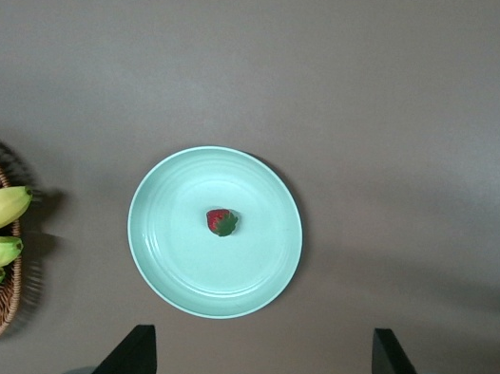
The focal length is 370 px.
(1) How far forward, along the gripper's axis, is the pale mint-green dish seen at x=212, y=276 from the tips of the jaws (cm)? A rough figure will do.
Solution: 27 cm.
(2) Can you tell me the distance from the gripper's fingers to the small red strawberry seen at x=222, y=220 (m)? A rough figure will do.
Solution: 0.25 m.
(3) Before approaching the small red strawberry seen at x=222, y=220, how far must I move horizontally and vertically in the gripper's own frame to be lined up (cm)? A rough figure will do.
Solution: Left by 6 cm, up by 3 cm.
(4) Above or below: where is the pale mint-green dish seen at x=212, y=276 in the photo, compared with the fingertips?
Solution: Above.
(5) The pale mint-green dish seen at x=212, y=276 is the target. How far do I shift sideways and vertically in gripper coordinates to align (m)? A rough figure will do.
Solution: Left by 0.08 m, down by 0.04 m.
